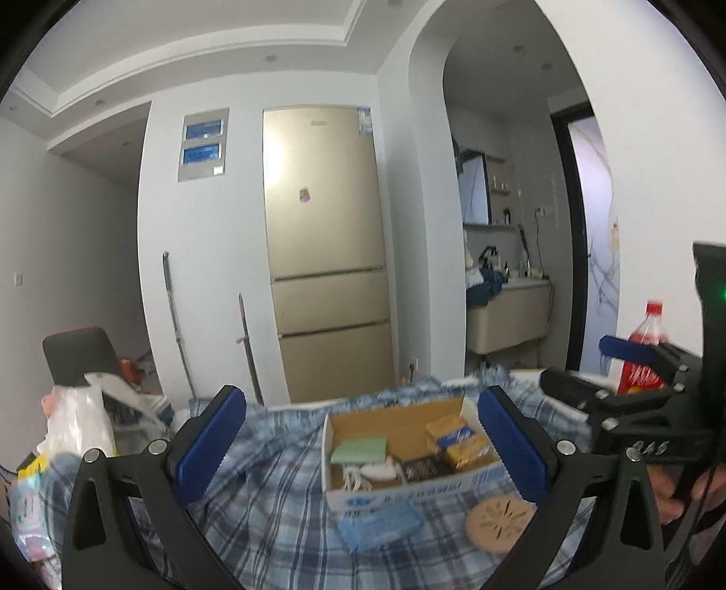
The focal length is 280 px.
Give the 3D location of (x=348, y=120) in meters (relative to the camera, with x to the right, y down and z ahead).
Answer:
(-0.069, -0.885, 1.117)

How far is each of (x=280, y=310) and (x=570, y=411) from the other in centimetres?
109.7

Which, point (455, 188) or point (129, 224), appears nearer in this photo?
point (455, 188)

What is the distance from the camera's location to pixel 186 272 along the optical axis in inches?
57.61

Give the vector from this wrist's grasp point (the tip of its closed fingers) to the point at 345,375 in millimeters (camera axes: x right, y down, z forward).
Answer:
(-85, 290, 1157)

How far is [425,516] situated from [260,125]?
1.99 metres

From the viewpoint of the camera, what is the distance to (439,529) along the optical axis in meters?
0.22

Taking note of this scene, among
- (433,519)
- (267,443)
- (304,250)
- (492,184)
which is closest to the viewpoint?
(433,519)

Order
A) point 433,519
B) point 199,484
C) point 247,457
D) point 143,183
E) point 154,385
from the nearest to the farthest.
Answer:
point 199,484 < point 433,519 < point 247,457 < point 143,183 < point 154,385

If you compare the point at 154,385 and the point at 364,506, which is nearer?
the point at 364,506

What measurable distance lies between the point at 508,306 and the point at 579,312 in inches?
28.61

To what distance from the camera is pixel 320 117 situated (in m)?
1.08

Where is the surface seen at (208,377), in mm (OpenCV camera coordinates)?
(-1009, 465, 1580)

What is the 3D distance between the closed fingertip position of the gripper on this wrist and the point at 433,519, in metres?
0.24

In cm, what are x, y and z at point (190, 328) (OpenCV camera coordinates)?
(-108.4, 14.0, 151.2)

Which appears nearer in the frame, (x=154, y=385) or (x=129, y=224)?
(x=154, y=385)

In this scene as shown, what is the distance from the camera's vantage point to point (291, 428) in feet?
1.46

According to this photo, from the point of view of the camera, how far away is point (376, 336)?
1304 mm

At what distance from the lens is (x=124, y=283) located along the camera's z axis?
2.50 m

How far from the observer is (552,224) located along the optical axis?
175.3 cm

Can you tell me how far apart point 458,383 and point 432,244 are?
0.96 m

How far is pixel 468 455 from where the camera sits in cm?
29.8

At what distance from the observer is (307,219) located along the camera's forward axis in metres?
1.14

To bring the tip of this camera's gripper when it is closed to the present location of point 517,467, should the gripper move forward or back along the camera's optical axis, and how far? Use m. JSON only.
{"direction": "back", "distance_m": 0.062}

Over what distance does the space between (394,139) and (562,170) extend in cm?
130.9

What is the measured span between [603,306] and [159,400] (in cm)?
235.2

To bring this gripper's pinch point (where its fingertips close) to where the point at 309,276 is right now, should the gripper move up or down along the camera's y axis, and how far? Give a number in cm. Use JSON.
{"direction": "up", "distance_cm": 16.2}
